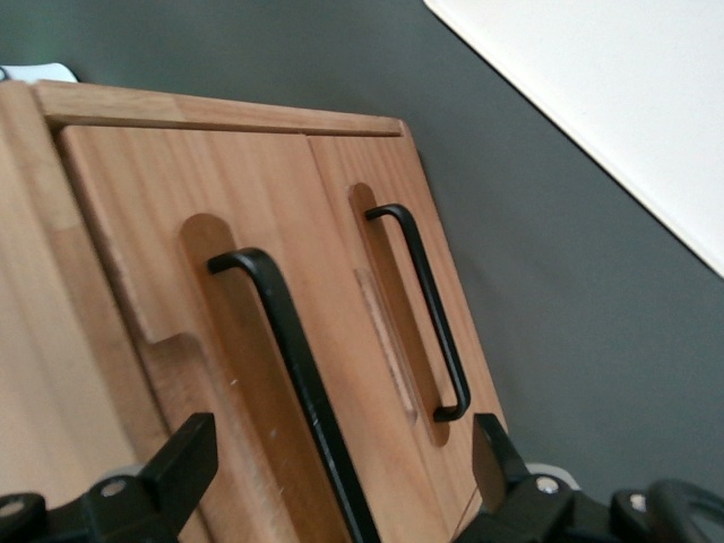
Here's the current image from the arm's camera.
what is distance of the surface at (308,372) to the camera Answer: 186 mm
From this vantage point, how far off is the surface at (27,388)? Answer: 192 mm
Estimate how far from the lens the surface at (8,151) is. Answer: 149 mm
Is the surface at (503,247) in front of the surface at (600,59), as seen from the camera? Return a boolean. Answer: false
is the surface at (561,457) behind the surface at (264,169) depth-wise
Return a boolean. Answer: true
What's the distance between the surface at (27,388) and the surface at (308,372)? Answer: 127 mm
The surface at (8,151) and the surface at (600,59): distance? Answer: 367 mm
